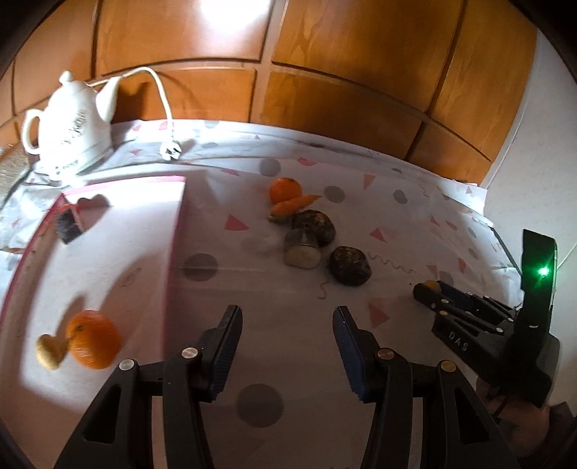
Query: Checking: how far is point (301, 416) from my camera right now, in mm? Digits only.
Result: 116
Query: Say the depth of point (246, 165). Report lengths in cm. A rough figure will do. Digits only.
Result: 29
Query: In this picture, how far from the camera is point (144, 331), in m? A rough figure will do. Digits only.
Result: 0.13
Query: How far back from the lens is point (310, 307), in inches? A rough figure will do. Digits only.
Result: 7
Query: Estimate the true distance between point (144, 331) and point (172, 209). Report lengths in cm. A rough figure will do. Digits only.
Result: 13
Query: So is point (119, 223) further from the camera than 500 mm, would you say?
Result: No.
